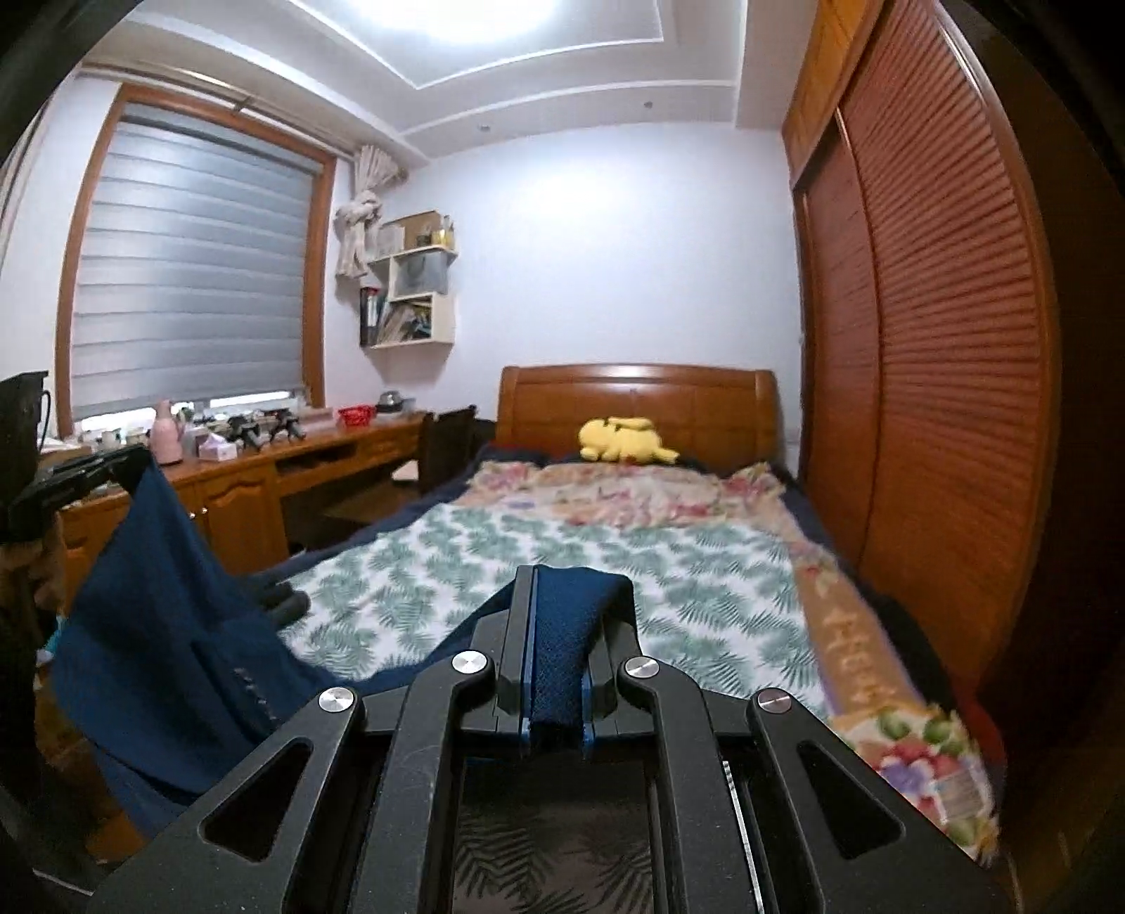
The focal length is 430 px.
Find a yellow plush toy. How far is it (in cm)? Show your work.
Pixel: (619, 439)
Edges: (578, 439), (660, 441)
Span in pixels = √((660 − 578)² + (441 − 439)²) = 82 px
Real span ≈ 38.5 cm
Depth = focal length × real span / span in pixels = 430 × 38.5 / 82 = 201.9 cm
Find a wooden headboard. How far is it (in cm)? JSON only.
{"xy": [716, 417], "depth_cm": 202.8}
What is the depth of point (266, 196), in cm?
155.9
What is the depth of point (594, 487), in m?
1.824
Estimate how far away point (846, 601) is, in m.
0.676
